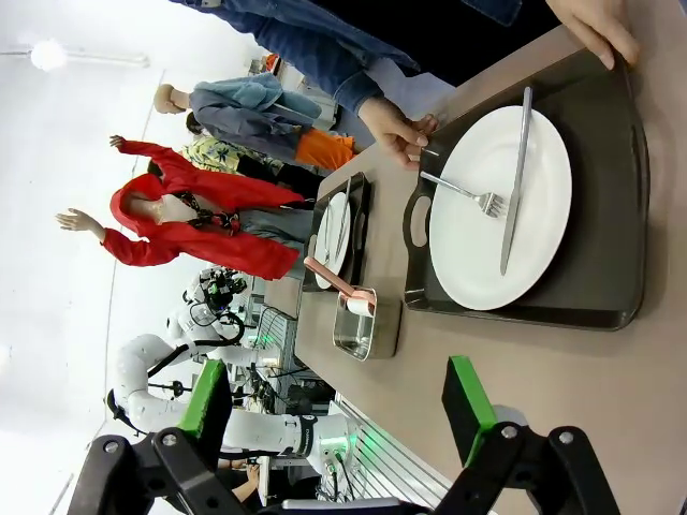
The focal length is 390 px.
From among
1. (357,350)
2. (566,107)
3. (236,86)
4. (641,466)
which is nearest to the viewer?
(641,466)

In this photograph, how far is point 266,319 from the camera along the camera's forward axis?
8.627 feet

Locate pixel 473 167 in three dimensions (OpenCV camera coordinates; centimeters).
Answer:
(18.4, -13.7, 52.6)

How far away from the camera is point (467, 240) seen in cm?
52.1

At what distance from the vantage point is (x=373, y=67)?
3826mm

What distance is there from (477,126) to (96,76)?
17.647 feet

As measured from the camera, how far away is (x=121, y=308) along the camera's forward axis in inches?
171.21

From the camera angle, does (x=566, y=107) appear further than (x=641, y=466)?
Yes

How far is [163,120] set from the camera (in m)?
4.507

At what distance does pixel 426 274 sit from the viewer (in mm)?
609

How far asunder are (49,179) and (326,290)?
4570 millimetres

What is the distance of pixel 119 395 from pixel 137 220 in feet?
3.097

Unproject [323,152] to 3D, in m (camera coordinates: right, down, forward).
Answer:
(-0.127, -0.666, 2.277)

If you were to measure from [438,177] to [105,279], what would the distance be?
4755mm

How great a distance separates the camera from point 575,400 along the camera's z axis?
1.047ft

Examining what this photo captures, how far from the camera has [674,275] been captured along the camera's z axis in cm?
24.6

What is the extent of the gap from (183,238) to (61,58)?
446.2cm

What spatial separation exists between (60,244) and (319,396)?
12.370 ft

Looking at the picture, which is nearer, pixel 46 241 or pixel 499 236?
pixel 499 236

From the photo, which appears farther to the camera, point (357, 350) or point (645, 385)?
point (357, 350)

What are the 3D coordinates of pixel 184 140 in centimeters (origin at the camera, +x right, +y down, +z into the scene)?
(-210.9, -162.7, 465.5)

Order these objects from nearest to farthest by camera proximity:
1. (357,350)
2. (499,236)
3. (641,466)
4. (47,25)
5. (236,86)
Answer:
(641,466) < (499,236) < (357,350) < (236,86) < (47,25)

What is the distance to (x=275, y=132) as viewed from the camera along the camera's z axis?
2.098 meters
